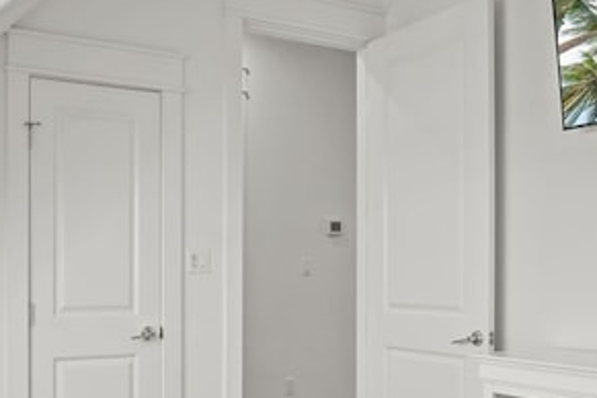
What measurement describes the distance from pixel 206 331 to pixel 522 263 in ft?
4.39

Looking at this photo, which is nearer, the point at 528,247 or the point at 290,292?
the point at 528,247

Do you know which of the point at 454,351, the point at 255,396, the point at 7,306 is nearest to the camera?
the point at 7,306

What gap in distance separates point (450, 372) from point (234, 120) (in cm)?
145

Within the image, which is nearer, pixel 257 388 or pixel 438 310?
pixel 438 310

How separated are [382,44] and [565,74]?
994mm

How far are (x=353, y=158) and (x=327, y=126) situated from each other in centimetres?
31

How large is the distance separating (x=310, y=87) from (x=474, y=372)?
273 cm

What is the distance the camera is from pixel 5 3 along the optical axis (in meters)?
2.13

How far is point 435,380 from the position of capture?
3469 mm

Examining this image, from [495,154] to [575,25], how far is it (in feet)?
1.91

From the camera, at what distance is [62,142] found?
3.08 m

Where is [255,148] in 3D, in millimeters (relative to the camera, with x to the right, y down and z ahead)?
(-293, -323, 5216)

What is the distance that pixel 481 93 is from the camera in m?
3.39

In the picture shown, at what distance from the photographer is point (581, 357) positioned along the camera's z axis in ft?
8.95

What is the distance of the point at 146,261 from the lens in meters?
3.23

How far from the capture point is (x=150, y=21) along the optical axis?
3350 millimetres

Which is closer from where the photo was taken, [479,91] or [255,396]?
[479,91]

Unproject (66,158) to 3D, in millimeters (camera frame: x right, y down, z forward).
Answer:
(-931, -162, 3085)

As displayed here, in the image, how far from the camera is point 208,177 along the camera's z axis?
11.3 ft

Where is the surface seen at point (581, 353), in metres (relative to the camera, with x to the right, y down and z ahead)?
(1.00, 0.56, 2.87)

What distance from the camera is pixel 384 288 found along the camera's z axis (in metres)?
3.76

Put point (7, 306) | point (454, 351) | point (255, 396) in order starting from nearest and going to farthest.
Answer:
1. point (7, 306)
2. point (454, 351)
3. point (255, 396)
